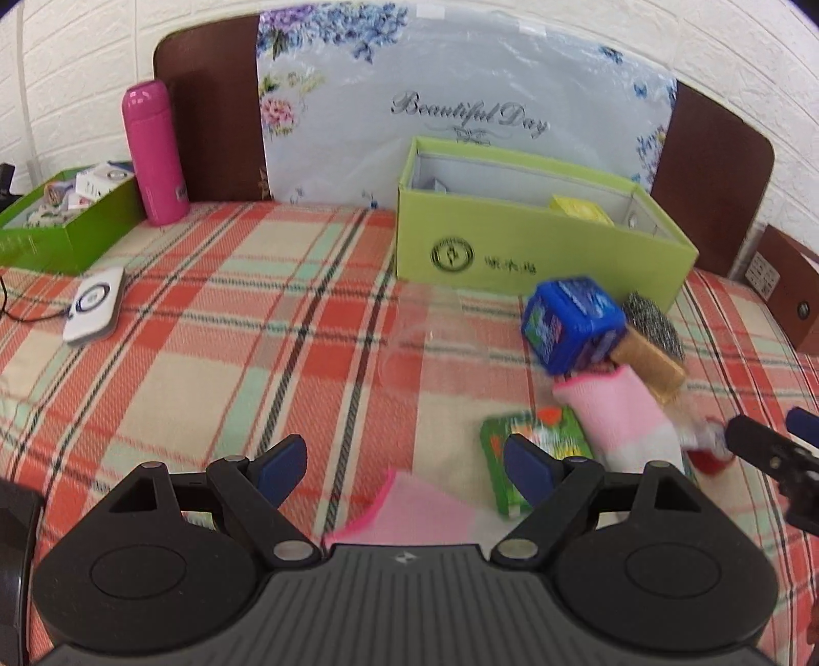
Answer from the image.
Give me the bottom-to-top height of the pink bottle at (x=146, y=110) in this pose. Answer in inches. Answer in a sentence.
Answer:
I'd say 6.9 in.
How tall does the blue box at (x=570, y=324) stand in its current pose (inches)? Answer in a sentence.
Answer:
It's 2.2 in tall.
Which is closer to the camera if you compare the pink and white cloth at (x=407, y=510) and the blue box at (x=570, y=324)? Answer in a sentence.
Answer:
I'd say the pink and white cloth.
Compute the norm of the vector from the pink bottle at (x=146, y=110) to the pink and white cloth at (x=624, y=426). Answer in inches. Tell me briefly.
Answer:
Somewhere around 21.8 in.
